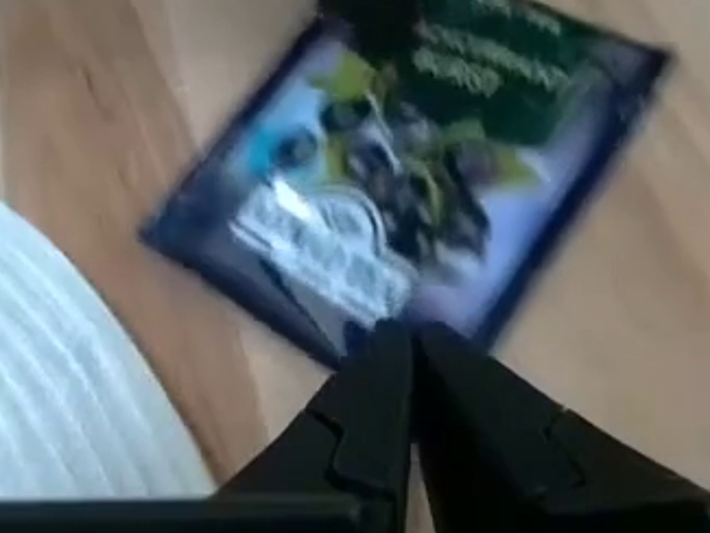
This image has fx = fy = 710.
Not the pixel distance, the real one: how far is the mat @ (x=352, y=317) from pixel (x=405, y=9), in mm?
57mm
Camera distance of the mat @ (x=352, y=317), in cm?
10.7cm
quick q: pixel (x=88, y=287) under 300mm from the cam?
yes
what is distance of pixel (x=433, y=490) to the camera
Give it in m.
0.093m
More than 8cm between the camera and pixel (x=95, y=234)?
yes
